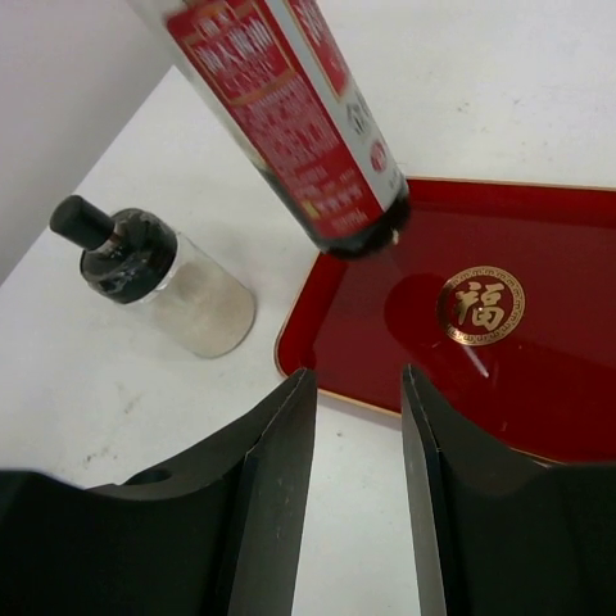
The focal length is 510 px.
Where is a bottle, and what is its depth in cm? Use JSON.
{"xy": [265, 63], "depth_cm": 19.6}
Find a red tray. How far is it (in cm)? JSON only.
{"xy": [549, 304], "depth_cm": 30.0}
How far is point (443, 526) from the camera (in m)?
0.05
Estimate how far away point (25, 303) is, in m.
0.51
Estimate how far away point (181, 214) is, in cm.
47.9
